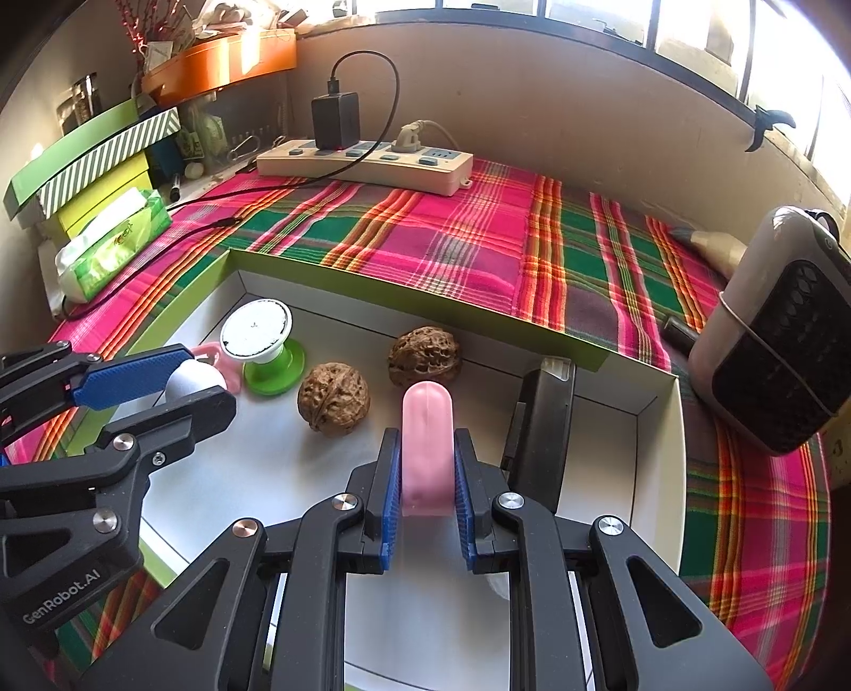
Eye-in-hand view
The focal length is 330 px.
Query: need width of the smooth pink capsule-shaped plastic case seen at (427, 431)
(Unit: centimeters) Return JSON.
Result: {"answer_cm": 1.7}
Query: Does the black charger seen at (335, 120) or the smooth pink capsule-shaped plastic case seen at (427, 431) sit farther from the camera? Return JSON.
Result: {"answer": "black charger"}
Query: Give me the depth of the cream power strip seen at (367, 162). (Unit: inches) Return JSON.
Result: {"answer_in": 10.8}
